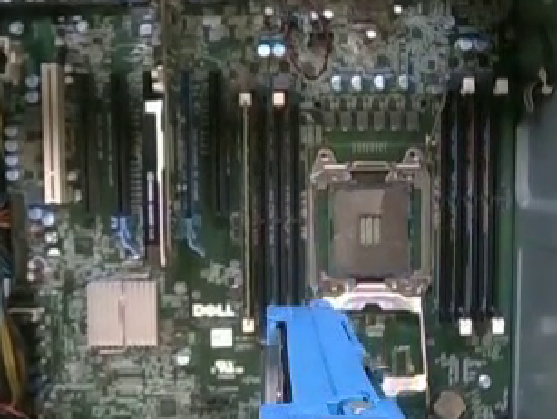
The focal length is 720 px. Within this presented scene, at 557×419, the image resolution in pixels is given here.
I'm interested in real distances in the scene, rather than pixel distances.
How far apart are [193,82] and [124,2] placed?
6.5 cm

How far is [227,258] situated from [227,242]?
0.01 m

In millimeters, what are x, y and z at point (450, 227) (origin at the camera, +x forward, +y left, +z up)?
(459, -109, -12)

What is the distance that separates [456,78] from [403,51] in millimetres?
37

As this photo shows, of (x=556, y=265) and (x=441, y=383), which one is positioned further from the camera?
(x=441, y=383)

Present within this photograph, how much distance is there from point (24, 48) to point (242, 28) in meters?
0.14

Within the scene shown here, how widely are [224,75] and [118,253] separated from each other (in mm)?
131

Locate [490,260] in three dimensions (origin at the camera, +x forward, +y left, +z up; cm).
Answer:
(46.0, -13.5, -3.3)

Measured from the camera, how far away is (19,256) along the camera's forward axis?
0.45 m

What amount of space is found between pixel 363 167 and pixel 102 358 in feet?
0.68

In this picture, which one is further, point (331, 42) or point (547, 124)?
point (331, 42)

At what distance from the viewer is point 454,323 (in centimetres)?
46.2

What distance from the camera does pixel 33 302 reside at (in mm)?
457

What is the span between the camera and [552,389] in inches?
15.75

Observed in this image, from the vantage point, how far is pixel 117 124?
0.46m

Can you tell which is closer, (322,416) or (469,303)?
(322,416)

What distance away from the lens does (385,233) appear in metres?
0.46

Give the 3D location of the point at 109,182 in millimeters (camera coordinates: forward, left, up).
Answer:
(456, 107, 17)

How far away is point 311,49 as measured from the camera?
0.46 meters

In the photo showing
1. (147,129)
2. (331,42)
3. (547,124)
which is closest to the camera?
(147,129)

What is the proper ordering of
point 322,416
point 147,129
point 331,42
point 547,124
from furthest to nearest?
point 331,42 → point 547,124 → point 147,129 → point 322,416

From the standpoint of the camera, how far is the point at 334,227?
0.46m

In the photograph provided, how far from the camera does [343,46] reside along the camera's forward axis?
45.5 centimetres
